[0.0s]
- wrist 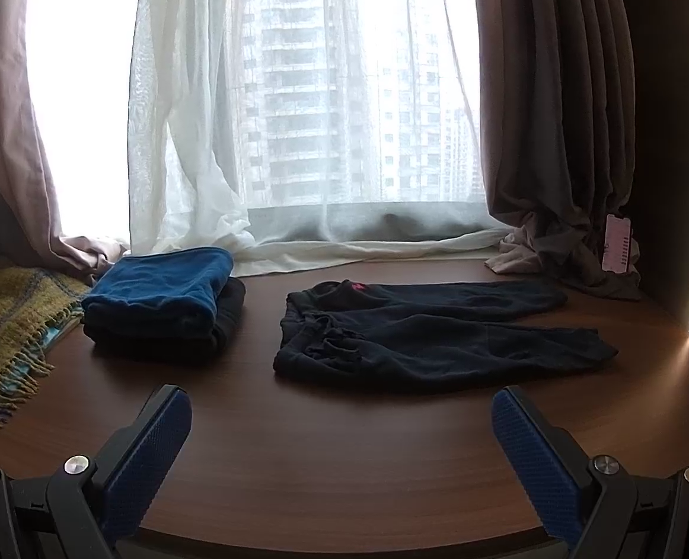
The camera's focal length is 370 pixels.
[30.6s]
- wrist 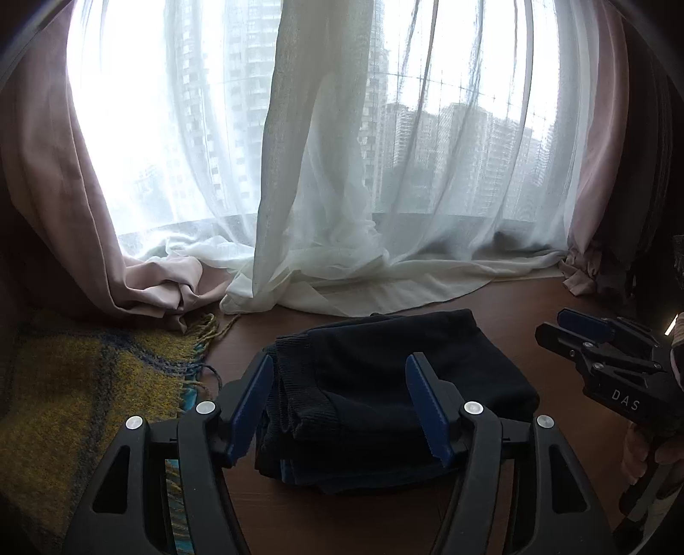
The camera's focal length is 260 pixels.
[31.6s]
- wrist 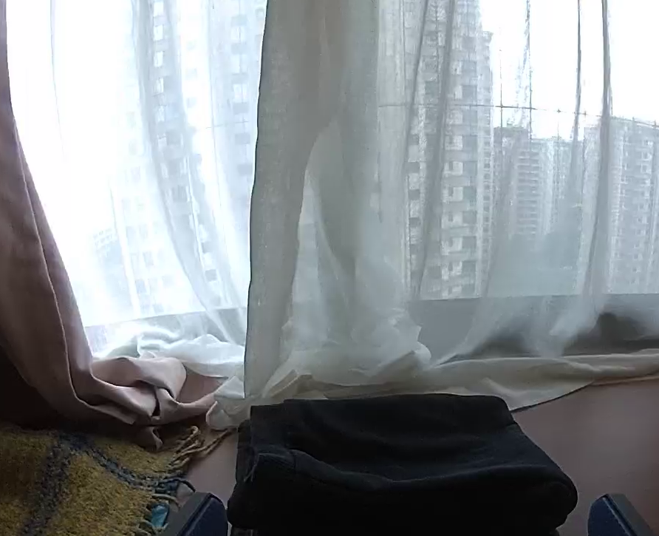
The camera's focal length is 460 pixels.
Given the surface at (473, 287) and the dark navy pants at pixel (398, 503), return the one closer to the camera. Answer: The dark navy pants at pixel (398, 503).
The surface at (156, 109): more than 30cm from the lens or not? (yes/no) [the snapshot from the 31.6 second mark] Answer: Yes.
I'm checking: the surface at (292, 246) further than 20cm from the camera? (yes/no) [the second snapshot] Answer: Yes.
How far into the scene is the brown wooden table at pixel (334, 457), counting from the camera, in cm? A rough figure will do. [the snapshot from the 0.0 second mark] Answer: 34cm.
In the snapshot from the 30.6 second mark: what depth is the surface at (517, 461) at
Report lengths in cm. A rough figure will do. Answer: 6cm.
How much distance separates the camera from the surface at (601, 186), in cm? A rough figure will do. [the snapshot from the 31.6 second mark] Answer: 59cm.
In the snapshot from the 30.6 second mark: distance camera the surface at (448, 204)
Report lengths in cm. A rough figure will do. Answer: 51cm.
